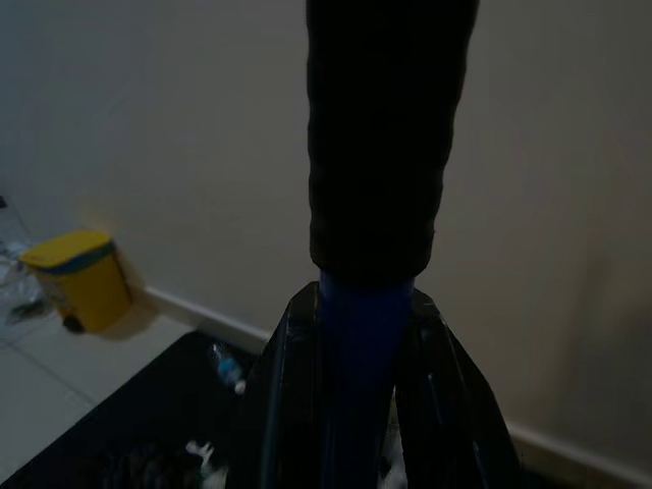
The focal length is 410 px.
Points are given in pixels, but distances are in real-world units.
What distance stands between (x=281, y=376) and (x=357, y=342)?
0.015 meters

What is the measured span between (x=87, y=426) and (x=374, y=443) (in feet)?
3.457

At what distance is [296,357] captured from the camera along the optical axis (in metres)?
0.072

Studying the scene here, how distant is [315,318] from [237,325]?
38.39 inches

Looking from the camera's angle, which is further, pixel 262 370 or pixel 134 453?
pixel 134 453

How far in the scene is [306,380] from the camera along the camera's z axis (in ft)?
0.223

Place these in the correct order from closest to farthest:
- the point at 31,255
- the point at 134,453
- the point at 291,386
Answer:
the point at 291,386 < the point at 134,453 < the point at 31,255

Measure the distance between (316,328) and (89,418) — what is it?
107.6 centimetres

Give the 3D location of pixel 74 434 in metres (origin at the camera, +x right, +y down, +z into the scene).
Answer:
(-0.564, 0.419, 0.896)

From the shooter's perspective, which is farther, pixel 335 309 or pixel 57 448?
pixel 57 448

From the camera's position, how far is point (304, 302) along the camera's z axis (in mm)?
85

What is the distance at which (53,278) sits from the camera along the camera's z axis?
1057mm

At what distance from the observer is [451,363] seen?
7.3 centimetres

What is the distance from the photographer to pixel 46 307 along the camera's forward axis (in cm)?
128.8

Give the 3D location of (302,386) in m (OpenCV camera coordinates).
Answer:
(-0.004, 0.023, 0.067)

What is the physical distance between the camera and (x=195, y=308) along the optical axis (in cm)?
107.7

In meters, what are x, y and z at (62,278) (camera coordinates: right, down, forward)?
(-0.697, 0.085, 1.057)

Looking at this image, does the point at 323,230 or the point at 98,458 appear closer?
the point at 323,230

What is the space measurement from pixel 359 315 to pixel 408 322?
0.042 feet

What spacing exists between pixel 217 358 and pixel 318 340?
985 millimetres

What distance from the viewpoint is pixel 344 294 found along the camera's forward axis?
71mm

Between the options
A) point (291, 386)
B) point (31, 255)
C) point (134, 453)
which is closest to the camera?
point (291, 386)

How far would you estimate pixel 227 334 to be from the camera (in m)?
1.050
